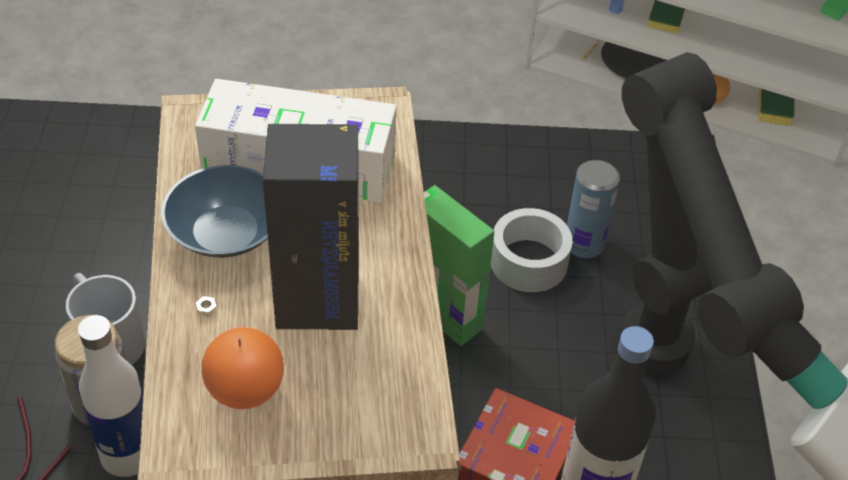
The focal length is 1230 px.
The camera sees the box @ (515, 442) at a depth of 1.4 meters.
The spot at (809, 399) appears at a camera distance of 1.2 meters.
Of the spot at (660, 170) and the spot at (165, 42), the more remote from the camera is the spot at (165, 42).
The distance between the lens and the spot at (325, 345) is 1.1 meters.
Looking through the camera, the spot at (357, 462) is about 1.0 meters away.
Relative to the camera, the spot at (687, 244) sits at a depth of 1.4 meters.
